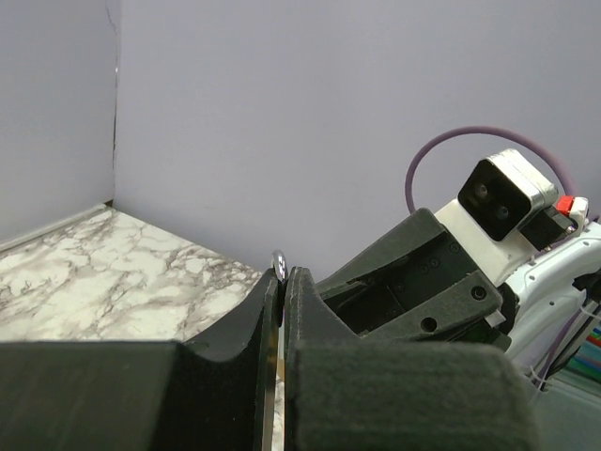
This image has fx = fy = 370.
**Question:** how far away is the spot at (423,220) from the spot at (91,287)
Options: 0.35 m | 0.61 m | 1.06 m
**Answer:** 0.61 m

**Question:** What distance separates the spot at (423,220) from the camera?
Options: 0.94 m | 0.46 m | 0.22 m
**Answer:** 0.22 m

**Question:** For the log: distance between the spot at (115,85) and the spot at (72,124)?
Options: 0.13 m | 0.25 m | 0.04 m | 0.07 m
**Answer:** 0.13 m

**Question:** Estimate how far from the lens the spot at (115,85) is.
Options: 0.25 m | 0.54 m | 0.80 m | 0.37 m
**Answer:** 0.80 m

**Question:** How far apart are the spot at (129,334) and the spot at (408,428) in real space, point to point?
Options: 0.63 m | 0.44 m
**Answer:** 0.63 m

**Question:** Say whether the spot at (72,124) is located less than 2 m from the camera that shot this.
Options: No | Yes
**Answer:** Yes

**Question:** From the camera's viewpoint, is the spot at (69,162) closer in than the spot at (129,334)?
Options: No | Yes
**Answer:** No

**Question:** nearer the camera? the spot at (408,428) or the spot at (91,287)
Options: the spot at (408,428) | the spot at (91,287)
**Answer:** the spot at (408,428)

